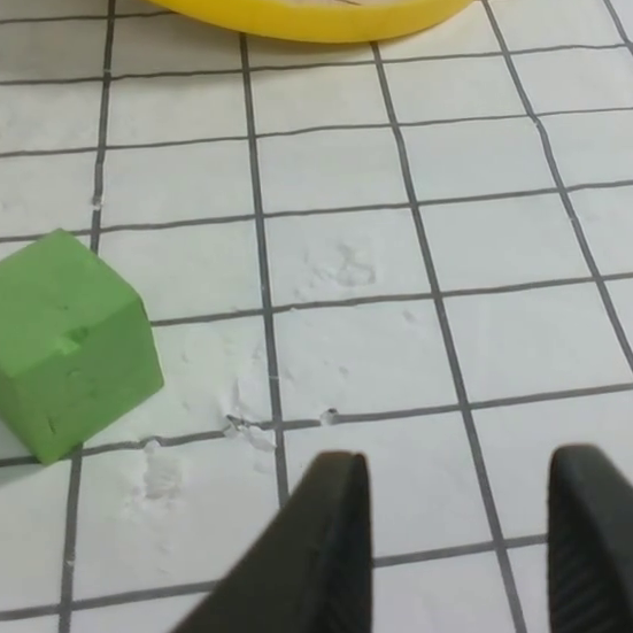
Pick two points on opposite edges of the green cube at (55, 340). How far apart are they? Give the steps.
Actual span ≈ 4.7 cm
Opposite edges: (2, 260), (110, 422)
Span in pixels = sqrt((110 - 2)^2 + (422 - 260)^2) = 195 px
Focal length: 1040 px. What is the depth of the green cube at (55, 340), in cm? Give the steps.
Distance = focal length * actual span / span in pixels = 1040 * 4.7 / 195 = 25.1 cm
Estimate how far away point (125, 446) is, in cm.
25.3
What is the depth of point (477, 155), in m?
0.34
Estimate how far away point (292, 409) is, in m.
0.26
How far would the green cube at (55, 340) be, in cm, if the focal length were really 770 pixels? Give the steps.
Distance = focal length * actual span / span in pixels = 770 * 4.7 / 195 = 18.6 cm
